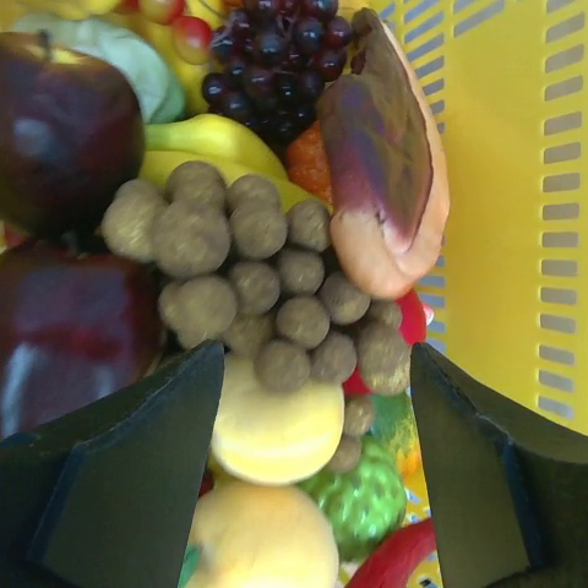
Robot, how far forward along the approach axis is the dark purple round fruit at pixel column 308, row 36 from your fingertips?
Roughly 7.6 in ahead of the tips.

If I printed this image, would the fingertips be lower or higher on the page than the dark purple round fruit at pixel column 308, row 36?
In the image, the fingertips appear lower than the dark purple round fruit at pixel column 308, row 36.

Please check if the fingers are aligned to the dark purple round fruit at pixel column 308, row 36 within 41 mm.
Yes

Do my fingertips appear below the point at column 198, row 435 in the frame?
No.

